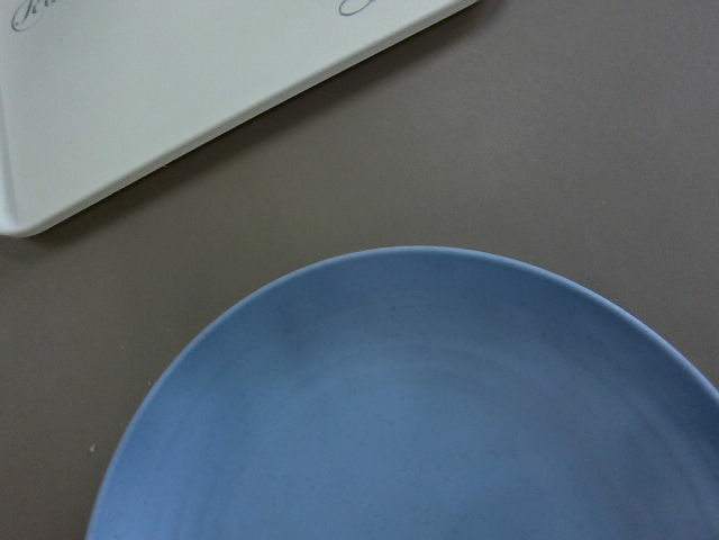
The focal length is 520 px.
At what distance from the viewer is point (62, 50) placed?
0.313m

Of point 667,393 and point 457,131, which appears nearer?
point 667,393

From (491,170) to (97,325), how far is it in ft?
0.632

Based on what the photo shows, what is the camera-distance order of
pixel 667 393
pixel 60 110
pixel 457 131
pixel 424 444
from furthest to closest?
1. pixel 60 110
2. pixel 457 131
3. pixel 424 444
4. pixel 667 393

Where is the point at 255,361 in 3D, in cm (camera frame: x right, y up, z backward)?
(-4.0, -3.5, -19.5)

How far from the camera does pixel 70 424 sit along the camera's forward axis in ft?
0.754

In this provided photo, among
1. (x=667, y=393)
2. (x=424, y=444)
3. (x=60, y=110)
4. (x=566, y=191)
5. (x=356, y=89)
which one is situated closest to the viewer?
(x=667, y=393)

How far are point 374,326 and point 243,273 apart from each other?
0.237 ft

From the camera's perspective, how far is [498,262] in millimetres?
177

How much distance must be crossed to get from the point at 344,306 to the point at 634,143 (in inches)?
5.22

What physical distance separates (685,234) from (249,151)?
0.624 ft

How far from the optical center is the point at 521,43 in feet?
0.772

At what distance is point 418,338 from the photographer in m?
0.192

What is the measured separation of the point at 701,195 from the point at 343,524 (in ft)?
0.587

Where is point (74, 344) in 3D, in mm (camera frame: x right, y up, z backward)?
(-134, -36, -243)

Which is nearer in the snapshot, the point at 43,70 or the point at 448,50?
the point at 448,50

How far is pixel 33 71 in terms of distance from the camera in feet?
1.029

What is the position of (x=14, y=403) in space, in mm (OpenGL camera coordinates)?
(-162, -63, -241)

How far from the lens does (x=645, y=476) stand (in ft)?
0.529

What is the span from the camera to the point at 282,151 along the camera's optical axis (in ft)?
0.816

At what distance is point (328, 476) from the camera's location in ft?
0.621

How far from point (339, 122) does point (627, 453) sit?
0.179 m

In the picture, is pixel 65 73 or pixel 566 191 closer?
pixel 566 191
